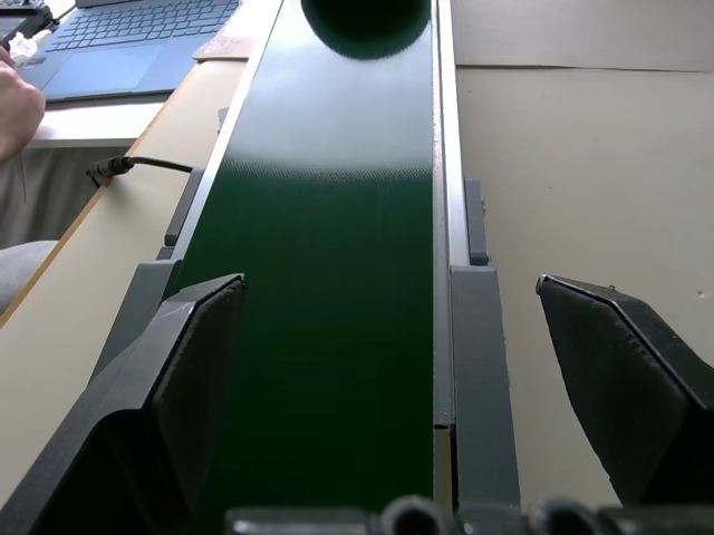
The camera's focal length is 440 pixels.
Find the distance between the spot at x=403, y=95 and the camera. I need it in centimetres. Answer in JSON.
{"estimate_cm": 18.4}

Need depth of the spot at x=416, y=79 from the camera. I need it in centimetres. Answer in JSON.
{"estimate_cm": 19.0}

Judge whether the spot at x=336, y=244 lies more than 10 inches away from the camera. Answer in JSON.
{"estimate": false}

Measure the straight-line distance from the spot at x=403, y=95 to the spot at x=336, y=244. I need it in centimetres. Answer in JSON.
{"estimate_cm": 7.7}

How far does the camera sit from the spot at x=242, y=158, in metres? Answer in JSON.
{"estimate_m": 0.175}

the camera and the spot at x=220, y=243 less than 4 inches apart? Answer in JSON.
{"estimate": false}

